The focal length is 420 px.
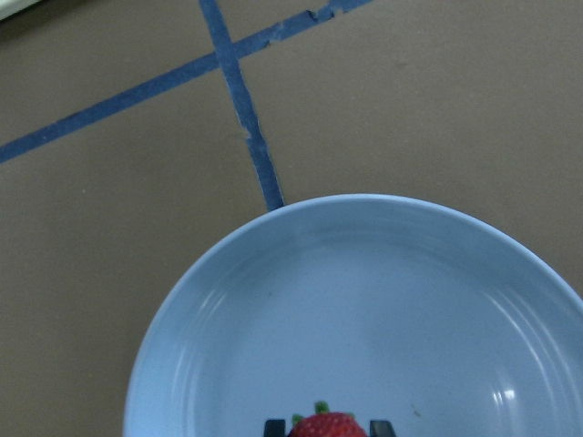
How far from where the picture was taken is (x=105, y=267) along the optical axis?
222mm

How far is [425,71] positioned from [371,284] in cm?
10.4

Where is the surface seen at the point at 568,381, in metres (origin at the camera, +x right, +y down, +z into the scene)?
(0.110, 0.066, 0.166)

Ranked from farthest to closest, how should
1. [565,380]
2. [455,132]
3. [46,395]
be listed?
[46,395] > [455,132] > [565,380]

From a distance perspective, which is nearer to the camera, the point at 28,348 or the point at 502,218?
the point at 502,218

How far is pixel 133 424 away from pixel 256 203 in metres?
0.114

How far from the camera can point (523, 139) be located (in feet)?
0.620

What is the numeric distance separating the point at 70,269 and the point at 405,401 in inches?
7.14

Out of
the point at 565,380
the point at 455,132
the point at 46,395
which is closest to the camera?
the point at 565,380

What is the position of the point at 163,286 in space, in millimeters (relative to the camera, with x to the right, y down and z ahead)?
(-66, 35, 215)

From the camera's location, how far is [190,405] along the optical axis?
19.5 cm

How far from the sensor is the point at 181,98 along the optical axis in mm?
223

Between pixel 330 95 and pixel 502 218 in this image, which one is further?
pixel 330 95

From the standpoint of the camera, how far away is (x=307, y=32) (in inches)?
8.41

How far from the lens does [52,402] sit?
0.220 metres

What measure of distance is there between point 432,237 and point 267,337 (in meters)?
0.087

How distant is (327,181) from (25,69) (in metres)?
0.190

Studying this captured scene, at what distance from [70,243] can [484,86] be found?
22.4 centimetres

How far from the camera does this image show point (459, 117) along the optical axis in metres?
0.195

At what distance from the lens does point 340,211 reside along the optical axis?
178mm

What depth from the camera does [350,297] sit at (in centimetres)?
19.2

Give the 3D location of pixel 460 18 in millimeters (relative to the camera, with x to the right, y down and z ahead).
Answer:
(80, -94, 200)
